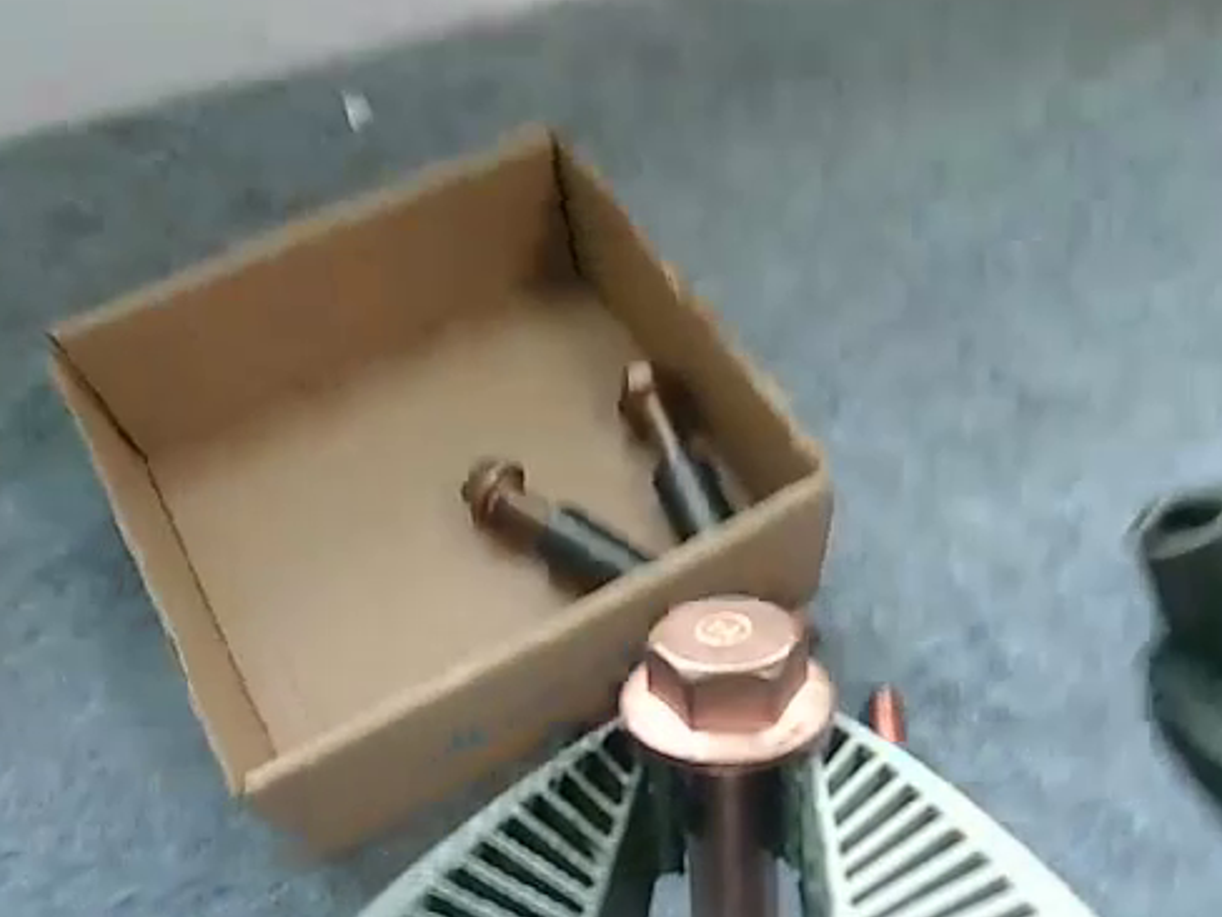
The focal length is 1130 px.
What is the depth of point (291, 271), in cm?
31.5
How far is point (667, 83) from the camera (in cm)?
41.8
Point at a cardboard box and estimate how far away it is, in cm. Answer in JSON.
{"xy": [289, 404], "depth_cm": 34.3}
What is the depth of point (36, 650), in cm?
31.0
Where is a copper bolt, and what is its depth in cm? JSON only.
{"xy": [729, 700], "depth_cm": 11.3}
